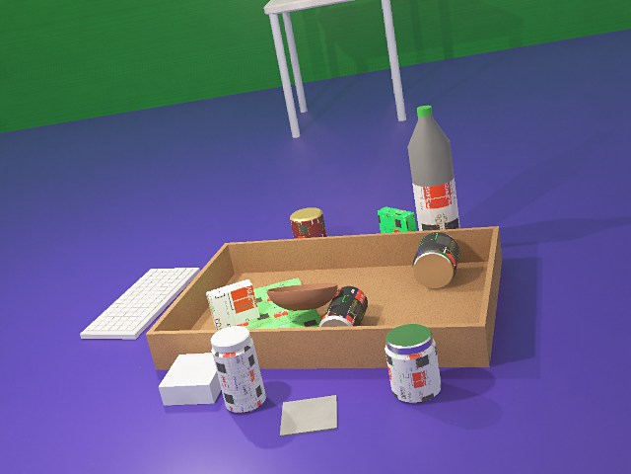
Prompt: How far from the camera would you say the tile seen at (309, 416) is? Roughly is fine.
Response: 123 cm

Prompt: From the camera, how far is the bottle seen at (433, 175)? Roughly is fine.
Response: 164 cm

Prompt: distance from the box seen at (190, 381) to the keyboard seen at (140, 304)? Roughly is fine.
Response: 42 cm

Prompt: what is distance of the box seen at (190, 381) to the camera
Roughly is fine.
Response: 132 cm

